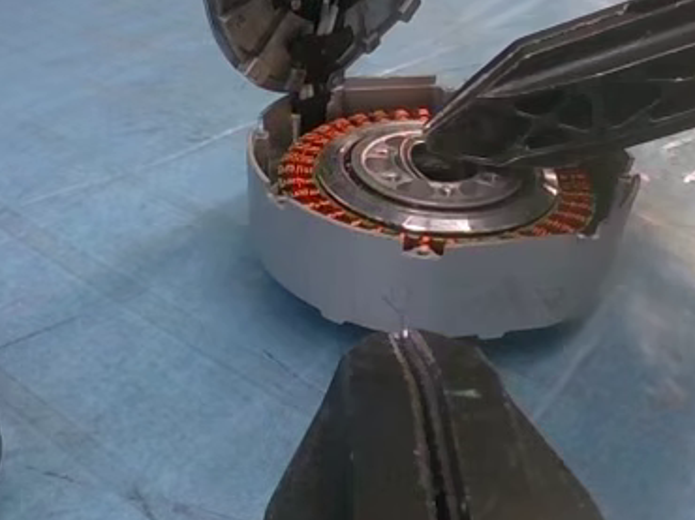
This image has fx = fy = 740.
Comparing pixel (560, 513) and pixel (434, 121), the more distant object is pixel (434, 121).
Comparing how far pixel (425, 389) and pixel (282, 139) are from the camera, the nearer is pixel (425, 389).
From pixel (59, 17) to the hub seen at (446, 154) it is 26cm.
